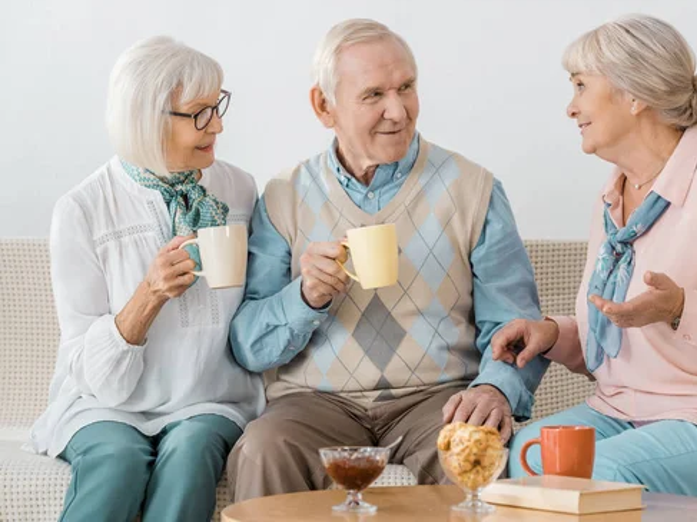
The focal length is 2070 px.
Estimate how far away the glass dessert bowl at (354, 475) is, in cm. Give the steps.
Edge pixels: (319, 453), (390, 453)
Physical size ≈ 10.1 cm
Size in pixels = 390 − 319 = 71 px
Depth = focal length × physical size ÷ size in pixels = 2070 × 10.1 ÷ 71 = 294.5 cm
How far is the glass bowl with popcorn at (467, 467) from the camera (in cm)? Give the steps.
Edge pixels: (468, 423), (468, 512)
Physical size ≈ 12.5 cm
Size in pixels = 512 − 423 = 89 px
Depth = focal length × physical size ÷ size in pixels = 2070 × 12.5 ÷ 89 = 290.7 cm
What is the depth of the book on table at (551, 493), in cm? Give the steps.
Edge pixels: (482, 489), (641, 504)
Physical size ≈ 22.3 cm
Size in pixels = √((641 − 482)² + (504 − 489)²) = 160 px
Depth = focal length × physical size ÷ size in pixels = 2070 × 22.3 ÷ 160 = 288.5 cm
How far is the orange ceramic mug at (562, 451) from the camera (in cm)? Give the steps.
Edge pixels: (519, 451), (595, 451)
Physical size ≈ 10.9 cm
Size in pixels = 595 − 519 = 76 px
Depth = focal length × physical size ÷ size in pixels = 2070 × 10.9 ÷ 76 = 296.9 cm
